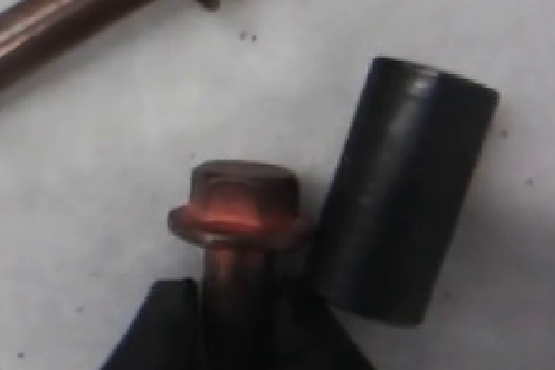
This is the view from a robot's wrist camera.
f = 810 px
Query: Tell me the distance from the viewpoint to the bolt at (235, 218). A rough figure will do.
Result: 10 cm.
Query: Work out how long the loose sleeve at (407, 192) is. A rough figure will do.
Result: 3 cm.
Query: What's the depth to the loose sleeve at (407, 192)? A rough figure will do.
Result: 10 cm.
